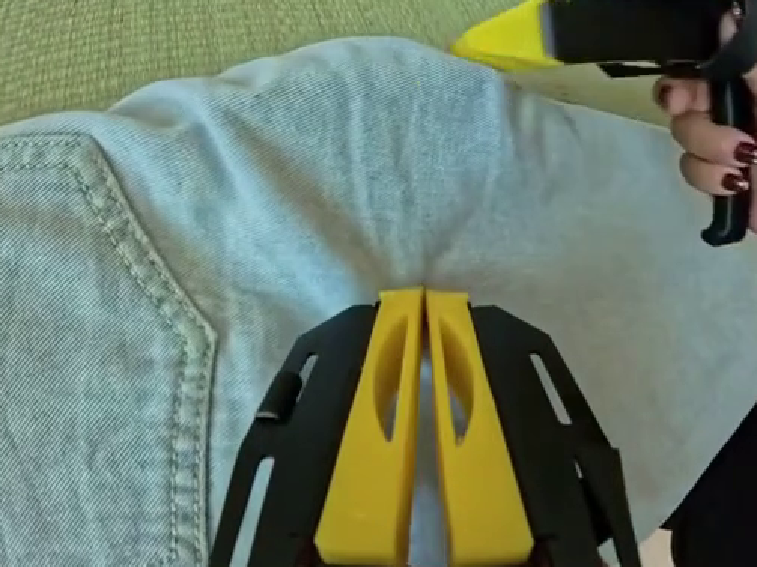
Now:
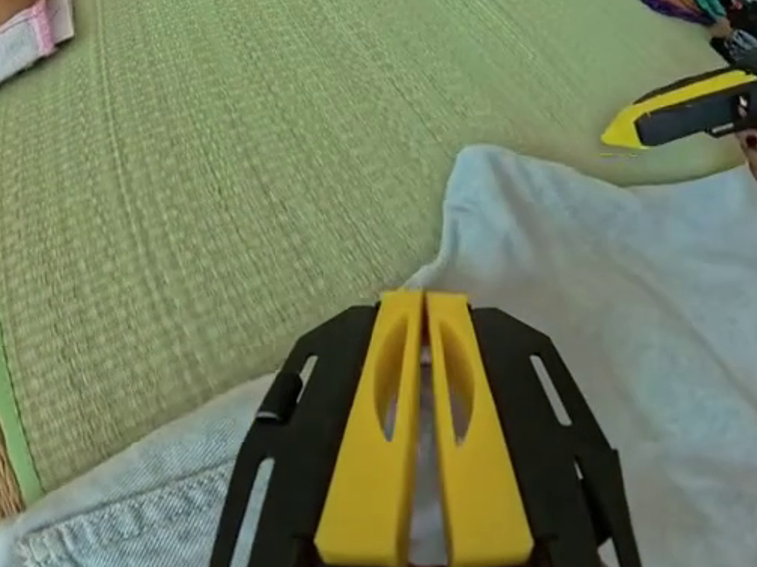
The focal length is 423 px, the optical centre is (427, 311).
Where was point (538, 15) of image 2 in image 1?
out of view
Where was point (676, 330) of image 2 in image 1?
[530, 244]
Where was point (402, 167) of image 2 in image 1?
[257, 12]
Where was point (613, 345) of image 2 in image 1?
[421, 224]
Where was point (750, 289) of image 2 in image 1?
[661, 247]
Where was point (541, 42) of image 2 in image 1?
out of view
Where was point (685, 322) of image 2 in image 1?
[547, 242]
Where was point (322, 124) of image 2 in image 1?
out of view
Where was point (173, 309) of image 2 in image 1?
out of view
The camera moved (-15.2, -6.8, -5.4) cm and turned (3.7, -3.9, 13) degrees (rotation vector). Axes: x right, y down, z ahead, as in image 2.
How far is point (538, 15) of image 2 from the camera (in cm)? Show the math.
Same point in image 1: out of view, so can't triangulate
Depth by eye ≈ 58.5 cm
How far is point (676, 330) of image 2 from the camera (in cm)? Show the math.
Same point in image 1: (530, 244)
Lens distortion: too large to triangulate
Depth by eye ≈ 36.9 cm
